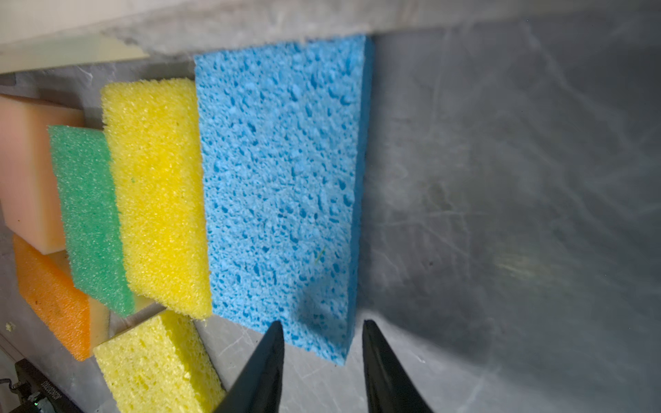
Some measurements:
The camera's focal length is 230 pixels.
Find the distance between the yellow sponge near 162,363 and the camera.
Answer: approx. 15.7cm
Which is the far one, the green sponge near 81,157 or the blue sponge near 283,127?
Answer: the green sponge
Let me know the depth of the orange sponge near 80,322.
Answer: approx. 19.3cm
